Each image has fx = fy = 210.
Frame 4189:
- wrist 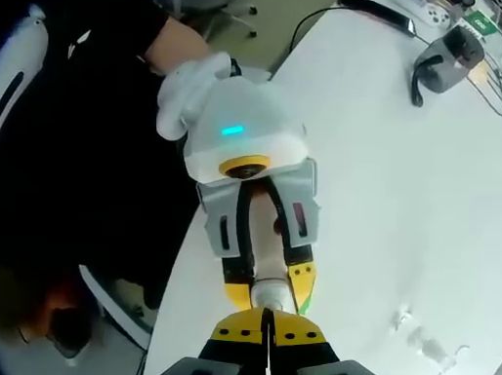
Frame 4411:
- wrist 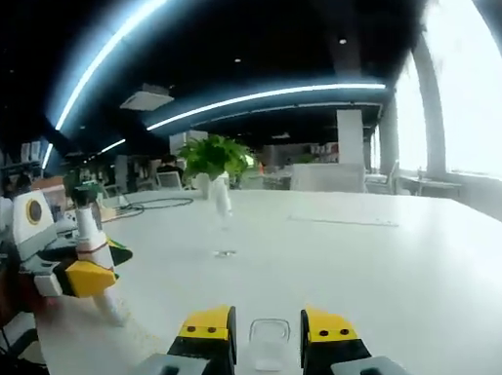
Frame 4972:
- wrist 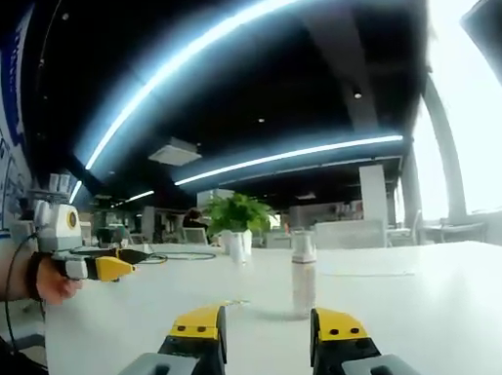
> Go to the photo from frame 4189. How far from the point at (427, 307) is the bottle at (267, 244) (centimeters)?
Roughly 26.9 cm in a straight line.
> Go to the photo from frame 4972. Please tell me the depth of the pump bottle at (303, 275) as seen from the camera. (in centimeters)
Its depth is about 24.2 cm.
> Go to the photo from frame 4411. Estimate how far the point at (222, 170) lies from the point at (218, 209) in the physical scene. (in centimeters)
62.6 cm
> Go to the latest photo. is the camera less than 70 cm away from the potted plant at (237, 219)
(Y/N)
N
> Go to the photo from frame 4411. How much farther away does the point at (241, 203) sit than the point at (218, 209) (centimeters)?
by 52.8 cm
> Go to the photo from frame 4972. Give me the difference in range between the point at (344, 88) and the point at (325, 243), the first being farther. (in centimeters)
The point at (344, 88) is farther by 130.4 cm.
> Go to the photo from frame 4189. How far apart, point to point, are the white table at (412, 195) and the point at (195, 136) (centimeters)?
25.9 cm
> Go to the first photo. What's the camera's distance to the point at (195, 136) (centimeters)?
Its depth is about 9.7 cm.
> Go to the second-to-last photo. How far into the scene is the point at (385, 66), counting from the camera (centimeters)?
I'd estimate 257.1 cm.
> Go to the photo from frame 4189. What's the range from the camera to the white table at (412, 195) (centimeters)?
20.7 cm from the camera.
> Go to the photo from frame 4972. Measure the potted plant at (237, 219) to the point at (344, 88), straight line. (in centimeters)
Around 255.5 cm, point to point.
